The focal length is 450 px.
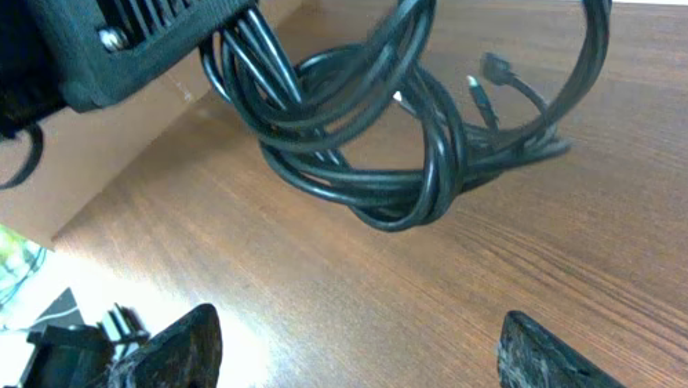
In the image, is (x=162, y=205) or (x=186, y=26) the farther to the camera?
(x=162, y=205)

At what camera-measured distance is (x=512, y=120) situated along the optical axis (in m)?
0.547

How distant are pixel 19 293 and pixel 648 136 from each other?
2840mm

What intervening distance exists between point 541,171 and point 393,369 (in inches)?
10.26

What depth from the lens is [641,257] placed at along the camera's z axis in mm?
385

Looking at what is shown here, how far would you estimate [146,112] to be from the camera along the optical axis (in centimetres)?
93.9

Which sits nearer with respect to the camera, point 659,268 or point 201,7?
point 201,7

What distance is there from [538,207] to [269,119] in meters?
0.372

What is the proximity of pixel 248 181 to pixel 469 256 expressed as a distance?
0.390 m

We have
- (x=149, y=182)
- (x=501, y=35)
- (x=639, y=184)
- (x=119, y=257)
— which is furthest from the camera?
(x=149, y=182)

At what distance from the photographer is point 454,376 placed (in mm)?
401

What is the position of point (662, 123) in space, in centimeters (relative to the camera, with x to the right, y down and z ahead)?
(33.5, -7.4, 45.0)

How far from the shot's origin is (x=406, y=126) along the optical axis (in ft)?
2.070

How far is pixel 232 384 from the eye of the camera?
50.6 centimetres

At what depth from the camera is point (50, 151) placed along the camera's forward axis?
2.790 ft

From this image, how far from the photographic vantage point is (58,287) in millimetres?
2413

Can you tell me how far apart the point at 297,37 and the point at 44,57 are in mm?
872

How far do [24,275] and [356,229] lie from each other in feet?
8.276

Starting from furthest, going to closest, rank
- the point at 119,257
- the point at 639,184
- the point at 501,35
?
the point at 119,257 > the point at 501,35 > the point at 639,184

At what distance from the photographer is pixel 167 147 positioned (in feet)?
3.025

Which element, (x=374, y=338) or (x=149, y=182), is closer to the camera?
(x=374, y=338)

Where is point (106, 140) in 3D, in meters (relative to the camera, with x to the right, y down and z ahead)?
(-0.473, -0.108, 0.907)

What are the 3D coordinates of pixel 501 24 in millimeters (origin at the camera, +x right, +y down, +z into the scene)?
(245, -264, 673)
